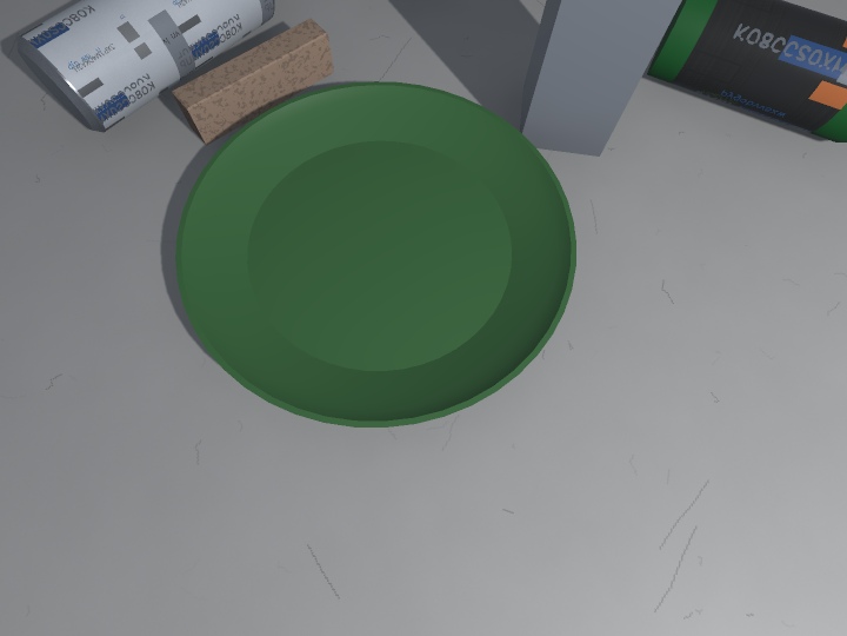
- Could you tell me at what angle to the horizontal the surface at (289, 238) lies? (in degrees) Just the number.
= 0
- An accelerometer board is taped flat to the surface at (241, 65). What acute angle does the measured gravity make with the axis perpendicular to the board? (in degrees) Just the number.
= 0
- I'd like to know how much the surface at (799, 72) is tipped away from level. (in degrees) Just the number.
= 59
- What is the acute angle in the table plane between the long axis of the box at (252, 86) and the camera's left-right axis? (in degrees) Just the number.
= 41
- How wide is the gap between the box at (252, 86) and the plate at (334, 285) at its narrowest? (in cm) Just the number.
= 1.7
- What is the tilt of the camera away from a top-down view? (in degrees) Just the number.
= 23
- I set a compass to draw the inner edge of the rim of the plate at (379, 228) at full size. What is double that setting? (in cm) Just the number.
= 19.3
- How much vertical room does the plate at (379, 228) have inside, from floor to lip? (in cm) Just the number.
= 1.5
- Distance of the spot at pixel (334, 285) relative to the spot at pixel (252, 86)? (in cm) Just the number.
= 12.6
